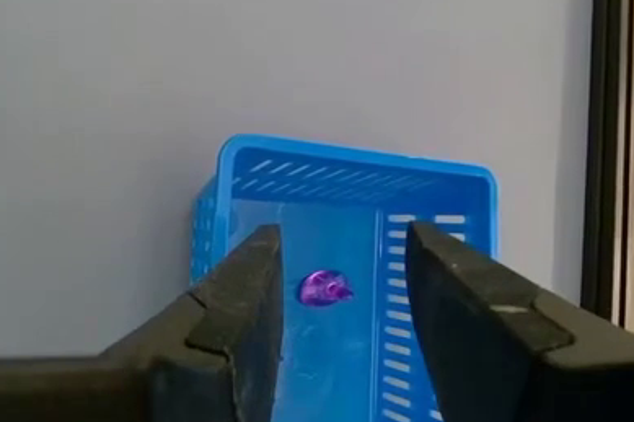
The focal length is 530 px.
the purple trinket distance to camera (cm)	21.7
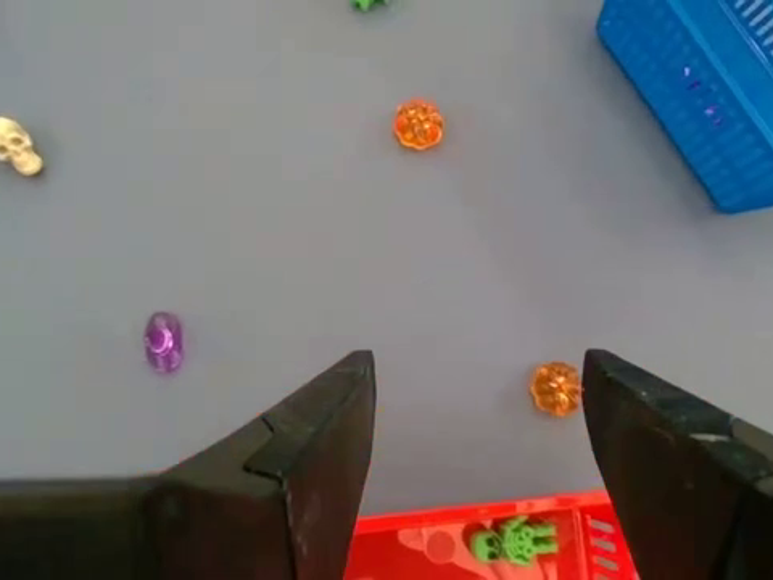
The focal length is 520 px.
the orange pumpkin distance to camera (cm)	23.2
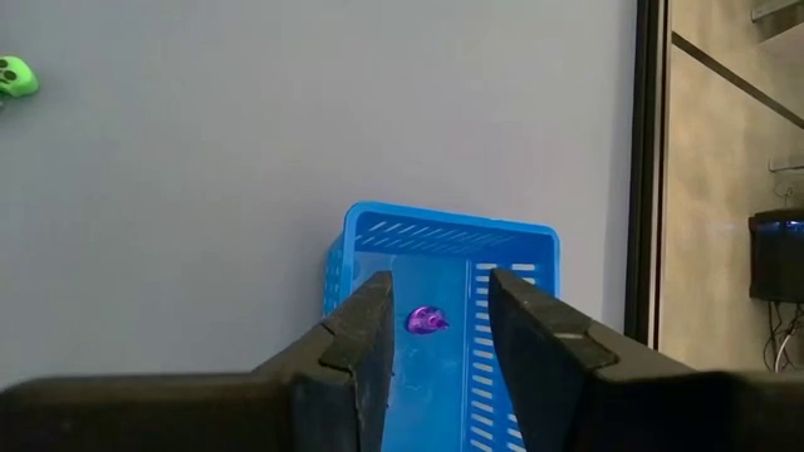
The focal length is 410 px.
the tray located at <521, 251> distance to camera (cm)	20.9
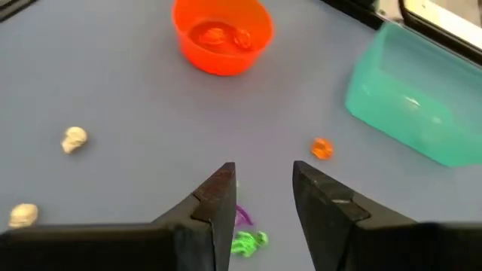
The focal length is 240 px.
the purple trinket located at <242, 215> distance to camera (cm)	22.8
